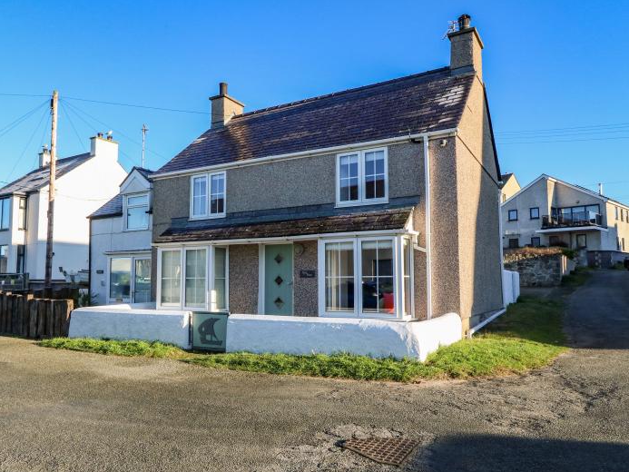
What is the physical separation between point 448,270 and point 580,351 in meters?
3.42

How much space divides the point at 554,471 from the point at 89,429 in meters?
5.29

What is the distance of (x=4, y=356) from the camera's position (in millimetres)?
11294

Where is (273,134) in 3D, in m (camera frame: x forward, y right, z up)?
(16.72, -1.42, 3.53)

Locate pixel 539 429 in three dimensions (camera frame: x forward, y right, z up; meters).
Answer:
(5.80, 2.72, -2.34)

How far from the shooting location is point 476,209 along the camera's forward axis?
14.6 m

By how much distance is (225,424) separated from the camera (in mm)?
6144

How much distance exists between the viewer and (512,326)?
13781 millimetres

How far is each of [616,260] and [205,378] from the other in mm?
48818

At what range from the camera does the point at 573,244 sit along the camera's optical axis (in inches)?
1840

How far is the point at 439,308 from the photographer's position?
1212 cm

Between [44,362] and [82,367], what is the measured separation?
3.98 ft

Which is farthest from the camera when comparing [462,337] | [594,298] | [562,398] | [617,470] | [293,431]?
[594,298]

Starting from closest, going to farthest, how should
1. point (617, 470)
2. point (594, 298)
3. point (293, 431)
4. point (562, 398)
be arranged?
point (617, 470) < point (293, 431) < point (562, 398) < point (594, 298)

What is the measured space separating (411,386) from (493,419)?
6.29ft

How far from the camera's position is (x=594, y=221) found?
4573cm

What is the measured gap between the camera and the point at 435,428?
585cm

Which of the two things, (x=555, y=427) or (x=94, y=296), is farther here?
(x=94, y=296)

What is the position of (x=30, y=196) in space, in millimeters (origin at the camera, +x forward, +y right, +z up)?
(30832, -18261, 2541)

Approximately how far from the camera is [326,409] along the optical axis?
21.9ft

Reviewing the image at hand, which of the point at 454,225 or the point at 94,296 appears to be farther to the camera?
the point at 94,296

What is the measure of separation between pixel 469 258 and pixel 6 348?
41.1 feet

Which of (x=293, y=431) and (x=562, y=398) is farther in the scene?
(x=562, y=398)
